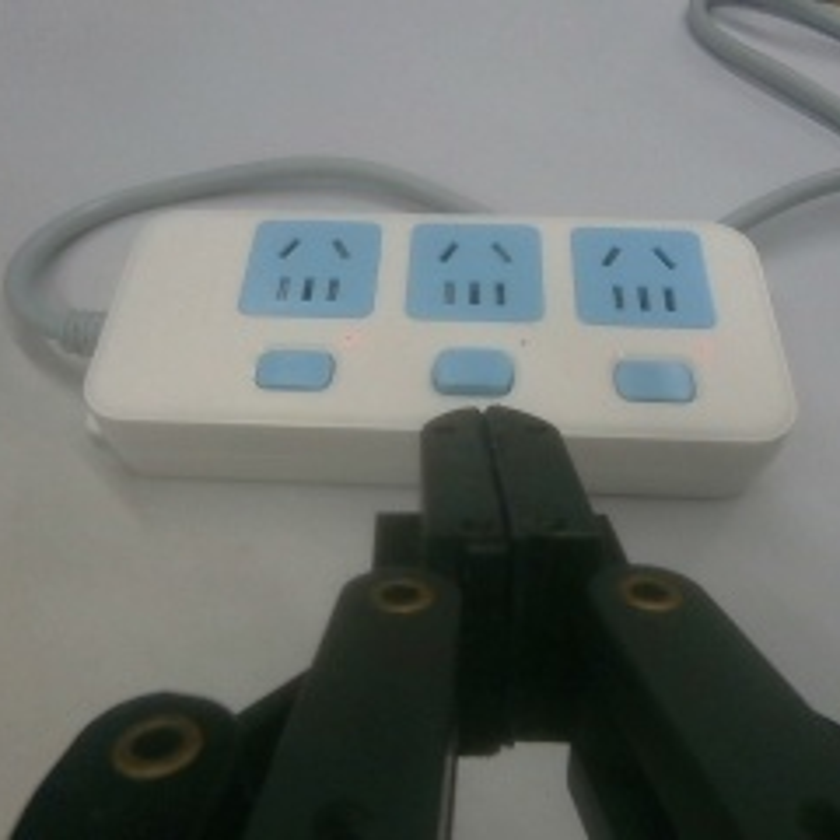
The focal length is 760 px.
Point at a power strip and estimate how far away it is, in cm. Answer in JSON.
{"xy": [306, 330], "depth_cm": 18.7}
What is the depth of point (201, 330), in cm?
18.8
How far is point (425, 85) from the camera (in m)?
0.289
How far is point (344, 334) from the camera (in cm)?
18.6
